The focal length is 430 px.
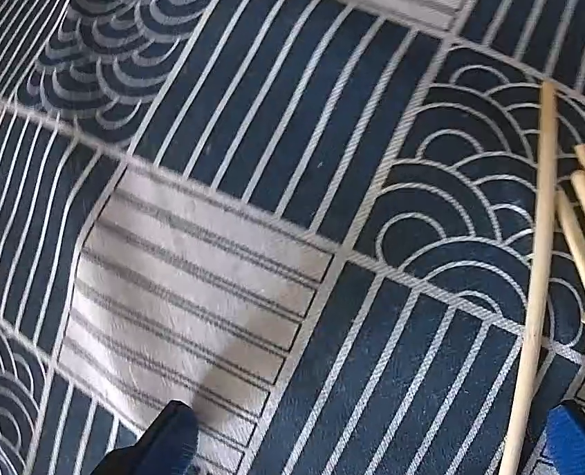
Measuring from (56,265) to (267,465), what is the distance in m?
0.080

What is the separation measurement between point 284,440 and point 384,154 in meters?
0.072

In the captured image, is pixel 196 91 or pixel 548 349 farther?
pixel 196 91

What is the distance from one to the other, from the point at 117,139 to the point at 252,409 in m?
0.081

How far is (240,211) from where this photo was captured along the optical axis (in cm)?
10.2

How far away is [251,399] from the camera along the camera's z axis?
0.096 m

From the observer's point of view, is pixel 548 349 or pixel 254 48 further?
pixel 254 48

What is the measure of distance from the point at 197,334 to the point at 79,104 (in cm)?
8.0

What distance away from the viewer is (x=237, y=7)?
110 millimetres

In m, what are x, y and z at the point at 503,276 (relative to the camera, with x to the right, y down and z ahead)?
(0.049, 0.009, 0.090)

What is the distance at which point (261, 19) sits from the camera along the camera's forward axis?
108 mm

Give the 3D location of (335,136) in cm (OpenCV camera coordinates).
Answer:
(1.0, -2.4, 10.0)

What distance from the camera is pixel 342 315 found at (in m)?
0.095

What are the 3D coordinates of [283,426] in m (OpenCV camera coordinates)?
(-0.003, 0.044, 0.094)

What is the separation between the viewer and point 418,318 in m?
0.092

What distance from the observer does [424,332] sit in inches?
3.58

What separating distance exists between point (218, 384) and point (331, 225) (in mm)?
47

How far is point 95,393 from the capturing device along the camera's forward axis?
0.104 metres

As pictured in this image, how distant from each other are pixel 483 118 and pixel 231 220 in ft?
0.218

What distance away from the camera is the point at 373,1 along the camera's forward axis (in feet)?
0.339
